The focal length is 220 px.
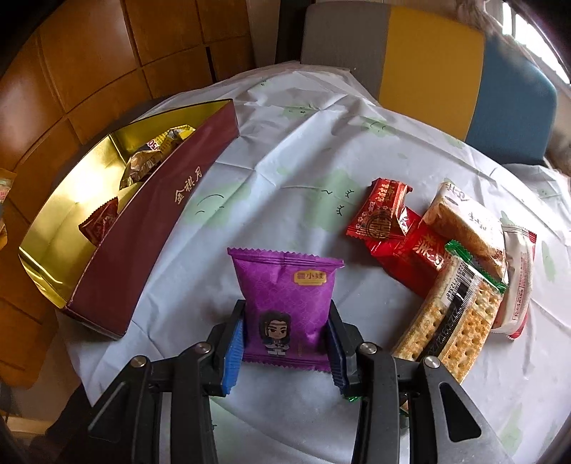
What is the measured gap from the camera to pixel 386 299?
12.4 cm

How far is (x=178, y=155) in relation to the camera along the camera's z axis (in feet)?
0.487

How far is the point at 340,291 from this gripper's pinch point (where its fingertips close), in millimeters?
35

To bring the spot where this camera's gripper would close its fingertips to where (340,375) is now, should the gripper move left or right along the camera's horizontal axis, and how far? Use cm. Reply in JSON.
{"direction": "right", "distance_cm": 2.0}

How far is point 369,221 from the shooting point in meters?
0.134

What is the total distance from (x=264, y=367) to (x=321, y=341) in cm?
3.7

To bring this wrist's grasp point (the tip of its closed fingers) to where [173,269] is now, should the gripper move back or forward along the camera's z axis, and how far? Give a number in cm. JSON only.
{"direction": "forward", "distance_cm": 1.9}

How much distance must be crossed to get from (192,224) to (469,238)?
0.689 feet

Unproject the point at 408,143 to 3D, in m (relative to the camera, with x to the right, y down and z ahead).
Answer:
(0.156, -0.134, 0.221)

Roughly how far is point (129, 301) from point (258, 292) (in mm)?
102

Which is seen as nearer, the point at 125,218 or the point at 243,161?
the point at 125,218

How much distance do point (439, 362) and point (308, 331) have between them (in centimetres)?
5.9

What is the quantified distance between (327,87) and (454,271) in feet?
1.468

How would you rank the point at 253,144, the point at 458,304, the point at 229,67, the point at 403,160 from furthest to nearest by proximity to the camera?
the point at 229,67
the point at 253,144
the point at 403,160
the point at 458,304

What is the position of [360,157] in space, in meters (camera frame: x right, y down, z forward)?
(0.079, -0.094, 0.202)

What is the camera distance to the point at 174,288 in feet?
0.457

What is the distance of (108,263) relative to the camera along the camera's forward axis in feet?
0.332

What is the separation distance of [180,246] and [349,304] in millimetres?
130

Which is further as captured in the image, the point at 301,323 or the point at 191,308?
the point at 191,308

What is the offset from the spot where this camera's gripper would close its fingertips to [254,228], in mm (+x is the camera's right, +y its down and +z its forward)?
(-22, -52, 33)

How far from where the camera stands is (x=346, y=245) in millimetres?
147

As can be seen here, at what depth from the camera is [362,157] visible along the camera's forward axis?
20.2cm

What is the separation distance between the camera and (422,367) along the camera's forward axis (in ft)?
0.199

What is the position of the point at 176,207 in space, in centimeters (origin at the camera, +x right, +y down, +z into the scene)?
(-8.9, -3.5, 16.6)

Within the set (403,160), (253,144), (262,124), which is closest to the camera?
(403,160)

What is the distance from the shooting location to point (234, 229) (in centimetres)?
16.5
